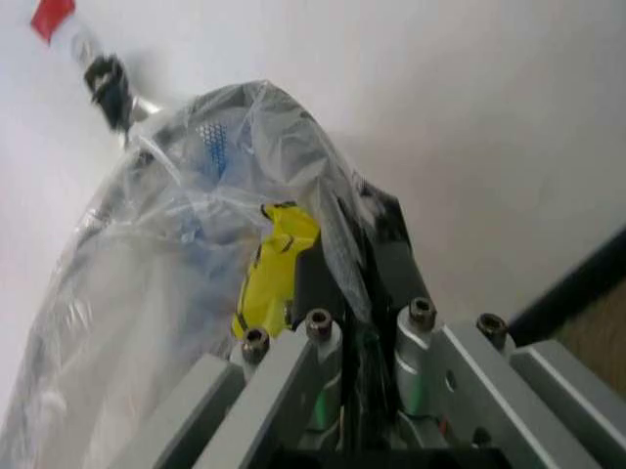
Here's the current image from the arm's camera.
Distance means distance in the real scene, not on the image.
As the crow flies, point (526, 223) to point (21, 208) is 70 centimetres.
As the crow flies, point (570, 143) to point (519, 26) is 13 centimetres.
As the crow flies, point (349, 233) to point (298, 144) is 5 centimetres.
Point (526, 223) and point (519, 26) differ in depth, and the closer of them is point (519, 26).
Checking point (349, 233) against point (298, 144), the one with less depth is point (349, 233).
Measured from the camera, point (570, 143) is 38 centimetres away.
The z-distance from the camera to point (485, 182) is 40 centimetres.
